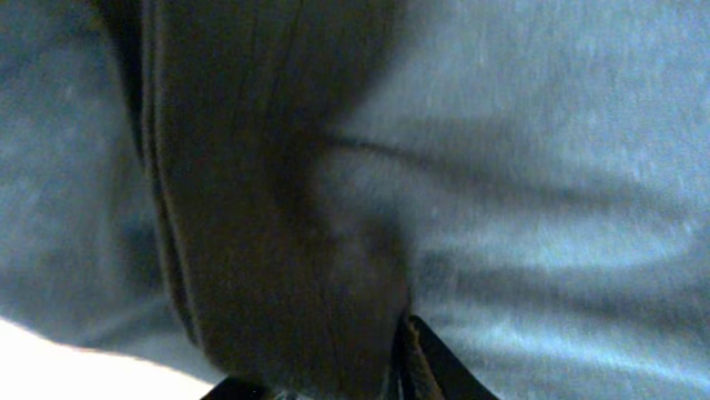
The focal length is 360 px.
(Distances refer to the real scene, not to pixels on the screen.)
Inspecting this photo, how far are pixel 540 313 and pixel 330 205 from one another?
2.82 inches

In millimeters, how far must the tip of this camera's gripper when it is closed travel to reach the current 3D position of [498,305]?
45

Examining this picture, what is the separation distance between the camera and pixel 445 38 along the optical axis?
3.22 inches

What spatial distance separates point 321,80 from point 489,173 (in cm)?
4.9

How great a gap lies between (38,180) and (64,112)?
0.081ft

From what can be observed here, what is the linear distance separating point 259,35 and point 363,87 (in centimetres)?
2.7

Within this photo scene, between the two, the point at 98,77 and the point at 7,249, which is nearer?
the point at 98,77

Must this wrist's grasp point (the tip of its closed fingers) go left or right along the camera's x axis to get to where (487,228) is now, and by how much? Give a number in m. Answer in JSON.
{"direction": "right", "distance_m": 0.037}

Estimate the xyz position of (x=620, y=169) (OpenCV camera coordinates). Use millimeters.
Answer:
(67, -8, 90)

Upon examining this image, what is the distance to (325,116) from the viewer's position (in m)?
0.092

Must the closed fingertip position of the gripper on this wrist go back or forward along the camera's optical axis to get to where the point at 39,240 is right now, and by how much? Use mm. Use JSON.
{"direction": "forward", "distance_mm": 18}

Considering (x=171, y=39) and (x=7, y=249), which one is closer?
(x=171, y=39)

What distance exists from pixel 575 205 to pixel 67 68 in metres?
0.136

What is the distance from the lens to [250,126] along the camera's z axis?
0.093 m

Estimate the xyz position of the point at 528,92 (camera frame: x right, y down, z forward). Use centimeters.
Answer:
(4.2, -2.6, 8.7)

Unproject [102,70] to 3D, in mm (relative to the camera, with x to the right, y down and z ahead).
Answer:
(-64, -33, 90)

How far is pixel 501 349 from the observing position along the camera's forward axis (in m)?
0.111

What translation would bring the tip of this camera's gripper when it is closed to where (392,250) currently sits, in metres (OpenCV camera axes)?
(0.011, -0.020, 0.006)

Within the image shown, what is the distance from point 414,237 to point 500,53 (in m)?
0.051

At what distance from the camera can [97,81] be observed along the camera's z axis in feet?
0.301

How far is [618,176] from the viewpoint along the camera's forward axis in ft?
0.297

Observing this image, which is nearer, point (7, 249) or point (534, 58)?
point (534, 58)

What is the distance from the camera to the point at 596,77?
8.4 centimetres

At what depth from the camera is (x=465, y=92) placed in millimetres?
88

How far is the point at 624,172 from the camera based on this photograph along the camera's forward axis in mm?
90
